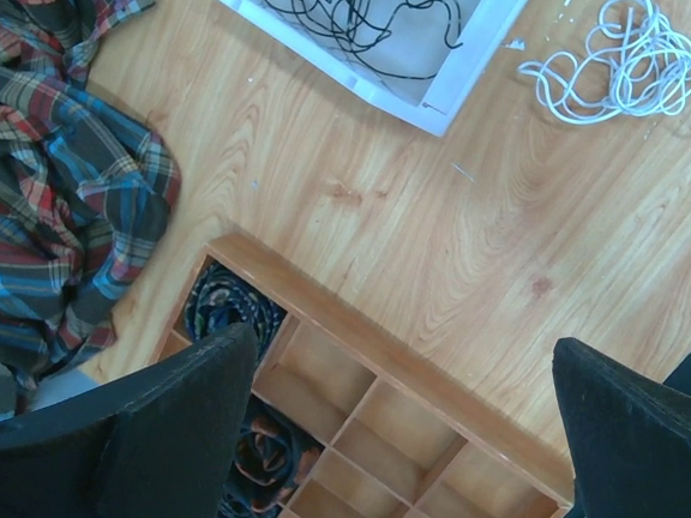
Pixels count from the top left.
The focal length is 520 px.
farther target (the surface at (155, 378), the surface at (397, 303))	The surface at (397, 303).
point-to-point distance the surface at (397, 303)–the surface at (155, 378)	331 mm.
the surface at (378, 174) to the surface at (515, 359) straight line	182 mm.
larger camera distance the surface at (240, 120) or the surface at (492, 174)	The surface at (240, 120).
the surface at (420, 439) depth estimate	443 mm.
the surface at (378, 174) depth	406 mm.
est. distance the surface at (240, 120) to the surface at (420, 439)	309 mm.
